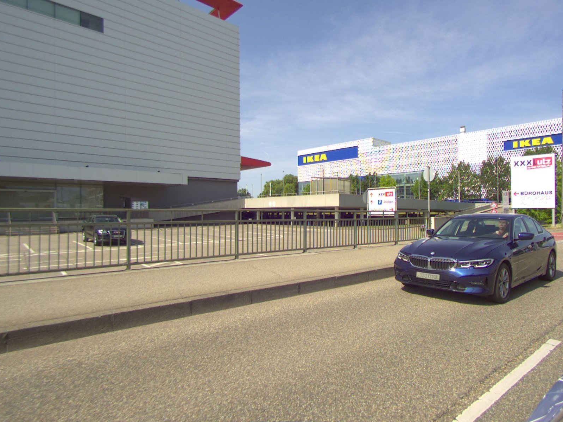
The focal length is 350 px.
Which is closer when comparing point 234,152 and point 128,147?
point 128,147

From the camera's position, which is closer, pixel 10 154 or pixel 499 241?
pixel 499 241

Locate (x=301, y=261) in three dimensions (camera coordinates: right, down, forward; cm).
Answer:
(48, 116, 835)

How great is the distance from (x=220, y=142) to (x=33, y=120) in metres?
20.7

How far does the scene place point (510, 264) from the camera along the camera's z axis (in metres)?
5.81

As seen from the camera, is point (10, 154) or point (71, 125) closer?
point (10, 154)

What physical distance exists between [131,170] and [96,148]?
4.02 m

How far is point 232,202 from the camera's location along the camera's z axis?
47224 millimetres

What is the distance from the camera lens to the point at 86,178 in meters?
32.8

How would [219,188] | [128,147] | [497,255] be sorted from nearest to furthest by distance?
1. [497,255]
2. [128,147]
3. [219,188]

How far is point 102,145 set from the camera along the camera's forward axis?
38214 millimetres

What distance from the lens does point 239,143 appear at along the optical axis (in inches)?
1963

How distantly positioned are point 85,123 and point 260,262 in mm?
36750

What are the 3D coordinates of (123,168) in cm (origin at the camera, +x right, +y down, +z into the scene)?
(-1775, -463, 3960)

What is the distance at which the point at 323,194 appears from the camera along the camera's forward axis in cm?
3756

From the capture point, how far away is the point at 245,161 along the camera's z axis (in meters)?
50.6

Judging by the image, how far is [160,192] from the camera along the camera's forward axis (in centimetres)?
4303

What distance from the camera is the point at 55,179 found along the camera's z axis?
35.9 metres

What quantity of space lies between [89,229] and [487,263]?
713 cm

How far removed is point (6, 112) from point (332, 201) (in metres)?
32.1

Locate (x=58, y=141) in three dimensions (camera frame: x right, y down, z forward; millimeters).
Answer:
(-22398, -6746, 35626)

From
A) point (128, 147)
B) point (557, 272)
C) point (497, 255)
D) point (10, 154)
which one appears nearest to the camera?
point (497, 255)

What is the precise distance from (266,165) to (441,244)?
47.8m
